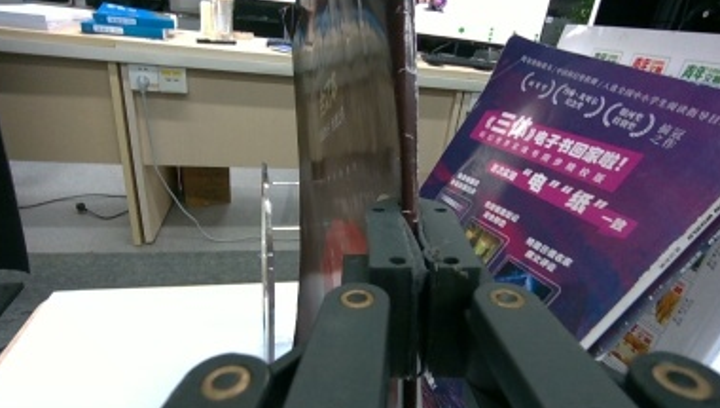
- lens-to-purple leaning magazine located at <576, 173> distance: 0.226 m.
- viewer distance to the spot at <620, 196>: 0.200 m.
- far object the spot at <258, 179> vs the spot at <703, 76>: The spot at <258, 179>.
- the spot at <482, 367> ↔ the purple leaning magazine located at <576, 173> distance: 0.189 m.
